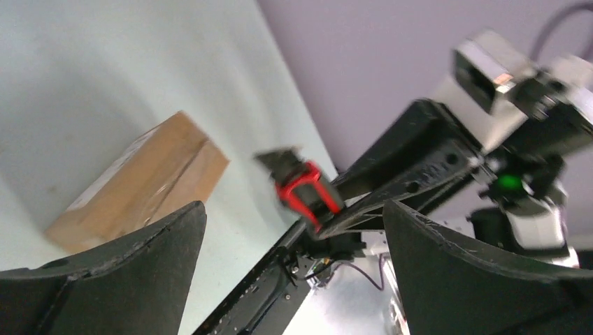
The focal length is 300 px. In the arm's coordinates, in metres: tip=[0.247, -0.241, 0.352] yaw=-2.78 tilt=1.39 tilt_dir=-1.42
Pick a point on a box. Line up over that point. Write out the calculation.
Box: pixel (166, 172)
Where the gripper would land: (80, 260)
Offset right in the picture ~ 0.030 m
Offset up in the picture ~ 0.089 m
Picture right, in the arm's axes = (cos(yaw), sin(yaw)) = (cos(-2.78), sin(-2.78)) = (-0.935, -0.354)
Picture up, in the arm's axes = (-sin(yaw), cos(yaw)) = (0.354, -0.935)
Move = offset right * picture right + offset up * picture up = 0.030 * (-0.935, -0.354) + 0.089 * (0.354, -0.935) = (0.003, -0.094) m
Goal = tip + move = (0.247, -0.241) + (0.003, -0.094) = (0.250, -0.335) m
Length of the move = sqrt(0.003**2 + (-0.094)**2) = 0.094 m
Lined up before moving (within 0.02 m)? 0.094 >= 0.02, so no
